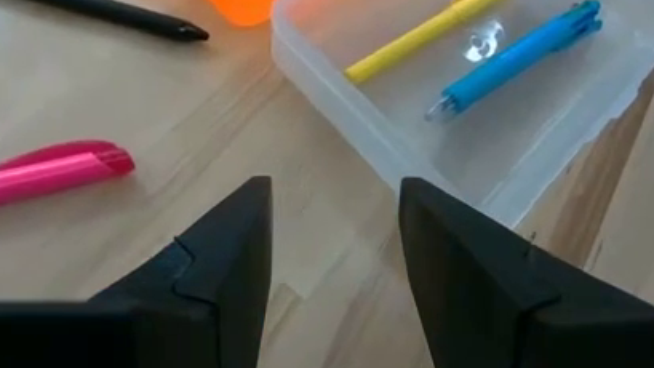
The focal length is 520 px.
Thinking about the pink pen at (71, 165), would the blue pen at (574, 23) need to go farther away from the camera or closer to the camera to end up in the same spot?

closer

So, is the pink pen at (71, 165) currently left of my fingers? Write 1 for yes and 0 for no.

1

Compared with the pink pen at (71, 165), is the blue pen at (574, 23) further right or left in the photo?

right

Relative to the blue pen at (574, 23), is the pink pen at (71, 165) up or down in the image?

down

